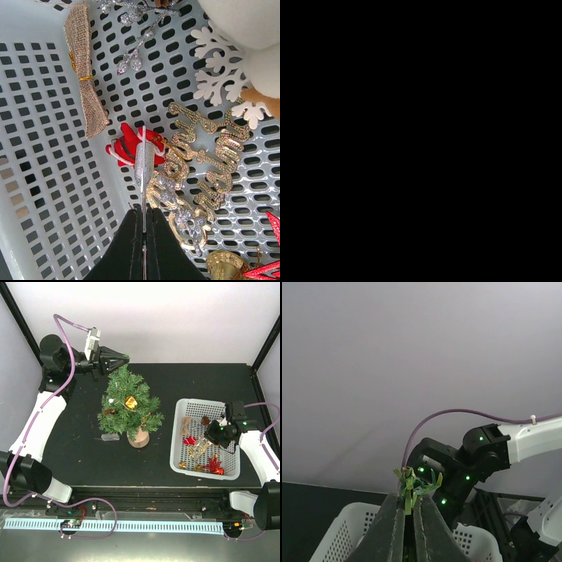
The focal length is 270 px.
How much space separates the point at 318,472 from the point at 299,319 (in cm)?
47.8

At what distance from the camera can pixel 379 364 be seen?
74.3cm

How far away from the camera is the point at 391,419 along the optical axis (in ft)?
2.665

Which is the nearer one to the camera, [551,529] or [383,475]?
[551,529]

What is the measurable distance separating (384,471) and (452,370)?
39.0cm

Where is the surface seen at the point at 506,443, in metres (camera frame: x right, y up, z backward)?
(0.136, -0.035, -0.449)

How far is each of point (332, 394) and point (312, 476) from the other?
30.2 cm

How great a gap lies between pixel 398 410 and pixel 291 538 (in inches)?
16.82

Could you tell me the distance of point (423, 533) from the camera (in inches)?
2.62

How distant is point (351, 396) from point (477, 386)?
360 millimetres

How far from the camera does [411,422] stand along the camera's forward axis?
32.20 inches

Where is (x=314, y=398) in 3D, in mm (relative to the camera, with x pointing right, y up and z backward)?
(-315, 70, -778)

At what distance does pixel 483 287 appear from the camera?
669 millimetres

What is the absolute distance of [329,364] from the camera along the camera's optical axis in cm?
73.9

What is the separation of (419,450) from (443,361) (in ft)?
1.161

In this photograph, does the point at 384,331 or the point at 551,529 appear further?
the point at 384,331

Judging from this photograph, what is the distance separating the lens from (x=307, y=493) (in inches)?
31.26

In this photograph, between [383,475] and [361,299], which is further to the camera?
[383,475]

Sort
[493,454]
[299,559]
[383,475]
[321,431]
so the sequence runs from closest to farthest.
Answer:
[493,454] < [299,559] < [321,431] < [383,475]

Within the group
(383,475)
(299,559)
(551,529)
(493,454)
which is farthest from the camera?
(383,475)

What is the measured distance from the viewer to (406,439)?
840 mm

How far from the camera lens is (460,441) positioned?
84.7cm

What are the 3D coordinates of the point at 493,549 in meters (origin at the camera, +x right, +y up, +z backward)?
(0.147, -0.264, -0.576)
